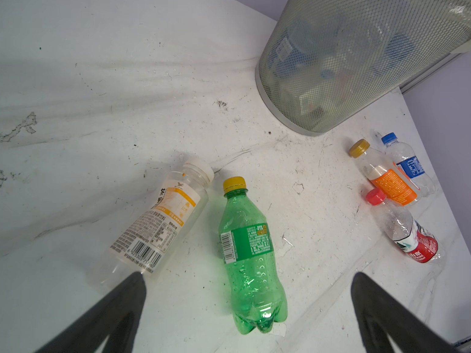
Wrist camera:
Prompt: Shifting my gaze from the green soda bottle at (x=258, y=295) to the white-labelled bottle at (x=141, y=251) in this shot, do my eyes move left or right?
Response: left

Prompt: In Hebrew reading order, which of the green soda bottle at (x=258, y=295) or the white-labelled bottle at (x=141, y=251) would be read last?
Response: the white-labelled bottle

